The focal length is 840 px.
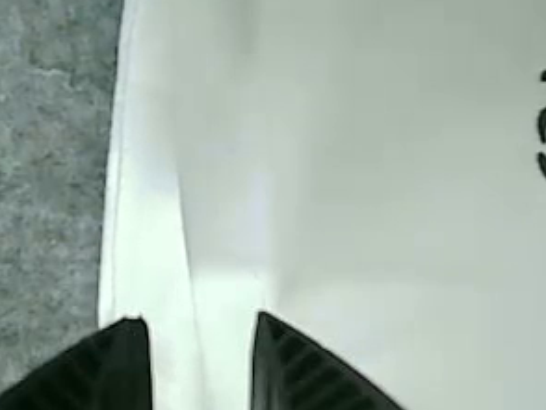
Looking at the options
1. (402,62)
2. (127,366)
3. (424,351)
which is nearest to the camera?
(127,366)

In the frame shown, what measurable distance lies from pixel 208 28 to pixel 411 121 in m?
0.04

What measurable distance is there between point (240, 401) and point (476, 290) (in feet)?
0.17

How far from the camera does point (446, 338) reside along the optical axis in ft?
0.52

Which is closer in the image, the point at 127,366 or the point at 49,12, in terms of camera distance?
the point at 127,366

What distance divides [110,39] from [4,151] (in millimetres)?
29

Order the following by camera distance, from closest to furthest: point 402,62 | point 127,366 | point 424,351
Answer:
point 127,366, point 402,62, point 424,351

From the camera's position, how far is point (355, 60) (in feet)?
0.46

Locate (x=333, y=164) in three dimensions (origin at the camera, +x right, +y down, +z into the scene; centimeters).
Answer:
(1.0, -0.7, 14.7)

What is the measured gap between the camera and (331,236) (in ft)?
0.50

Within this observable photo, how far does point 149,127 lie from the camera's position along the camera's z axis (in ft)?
0.48

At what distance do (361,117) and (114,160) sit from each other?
0.04 meters

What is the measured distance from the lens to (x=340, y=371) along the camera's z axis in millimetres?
114

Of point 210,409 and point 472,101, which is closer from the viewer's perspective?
point 472,101

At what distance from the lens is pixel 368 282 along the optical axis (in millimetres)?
155

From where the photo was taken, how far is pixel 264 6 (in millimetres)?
136

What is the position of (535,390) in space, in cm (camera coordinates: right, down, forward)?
(5.0, 3.5, 16.5)

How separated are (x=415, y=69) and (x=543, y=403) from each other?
7.2 centimetres

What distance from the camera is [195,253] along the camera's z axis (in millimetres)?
154

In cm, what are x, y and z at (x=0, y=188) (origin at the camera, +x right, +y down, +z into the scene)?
(-5.0, -0.3, 15.2)

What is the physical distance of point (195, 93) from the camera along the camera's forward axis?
0.463 ft

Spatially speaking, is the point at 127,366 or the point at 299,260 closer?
the point at 127,366
